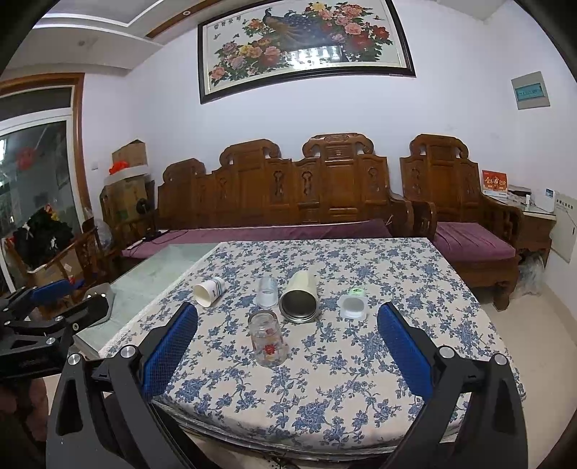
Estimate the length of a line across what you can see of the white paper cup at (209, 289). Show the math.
True span: about 6.6 cm
Edge pixels: (202, 281), (217, 299)
Span in pixels = sqrt((217 - 202)^2 + (299 - 281)^2) = 23 px
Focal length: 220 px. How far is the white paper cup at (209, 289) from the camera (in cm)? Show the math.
Depth = focal length * true span / span in pixels = 220 * 6.6 / 23 = 63.1 cm
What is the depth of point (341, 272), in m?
0.698
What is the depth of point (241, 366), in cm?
39.1
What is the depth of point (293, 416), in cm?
27.7
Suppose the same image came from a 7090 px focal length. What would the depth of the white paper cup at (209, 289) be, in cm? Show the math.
Depth = focal length * true span / span in pixels = 7090 * 6.6 / 23 = 2034.5 cm
